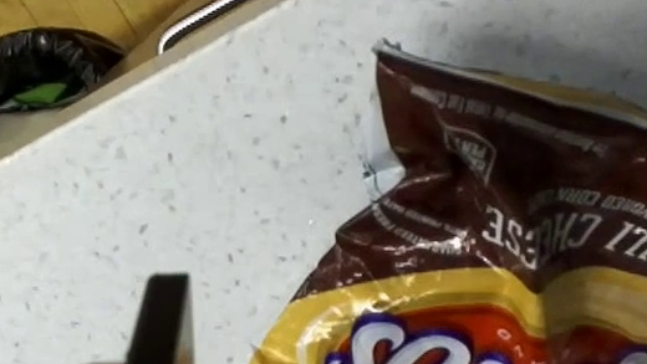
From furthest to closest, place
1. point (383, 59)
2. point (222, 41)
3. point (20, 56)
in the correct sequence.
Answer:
point (20, 56), point (222, 41), point (383, 59)

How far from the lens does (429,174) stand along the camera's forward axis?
22.8cm

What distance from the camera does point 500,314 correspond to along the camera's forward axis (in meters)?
0.232

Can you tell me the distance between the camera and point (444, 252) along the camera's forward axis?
0.761ft

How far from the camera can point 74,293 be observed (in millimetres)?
304

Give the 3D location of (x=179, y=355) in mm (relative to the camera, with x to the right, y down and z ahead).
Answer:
(-21, 25, 131)

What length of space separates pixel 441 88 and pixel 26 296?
0.172m

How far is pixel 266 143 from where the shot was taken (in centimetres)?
26.8

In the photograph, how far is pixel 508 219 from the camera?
217 millimetres

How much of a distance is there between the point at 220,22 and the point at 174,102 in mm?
27

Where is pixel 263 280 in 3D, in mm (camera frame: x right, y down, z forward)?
(-19, 31, 288)

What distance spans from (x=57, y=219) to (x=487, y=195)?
14.5cm

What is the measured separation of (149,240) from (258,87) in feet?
0.214

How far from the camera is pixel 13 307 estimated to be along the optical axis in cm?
31.1

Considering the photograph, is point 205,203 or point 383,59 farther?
point 205,203

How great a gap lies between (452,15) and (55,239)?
0.147 metres

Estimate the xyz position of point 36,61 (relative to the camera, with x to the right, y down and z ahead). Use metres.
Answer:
(-0.257, -0.108, 0.805)

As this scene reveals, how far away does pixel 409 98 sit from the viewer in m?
0.214

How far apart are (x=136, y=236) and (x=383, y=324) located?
92 mm

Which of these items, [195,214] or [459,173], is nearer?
[459,173]

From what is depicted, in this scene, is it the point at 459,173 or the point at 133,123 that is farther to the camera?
the point at 133,123

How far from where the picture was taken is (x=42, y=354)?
1.042 ft

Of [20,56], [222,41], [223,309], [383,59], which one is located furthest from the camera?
[20,56]
